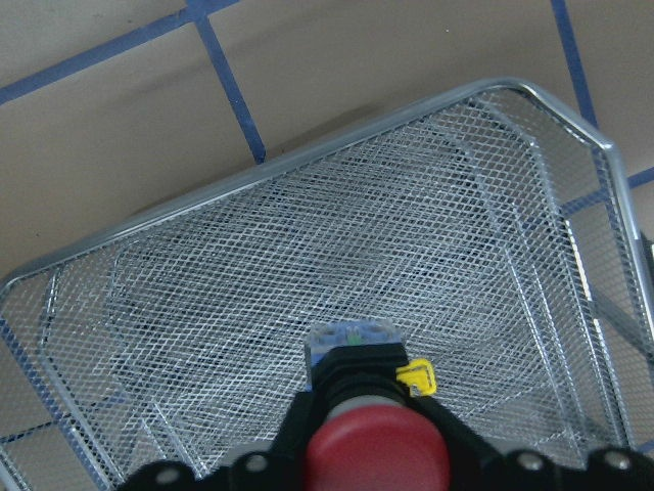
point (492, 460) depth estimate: 110 millimeters.
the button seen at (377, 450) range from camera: 124 millimeters.
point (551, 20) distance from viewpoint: 340 millimeters.
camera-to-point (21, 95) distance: 333 millimeters.
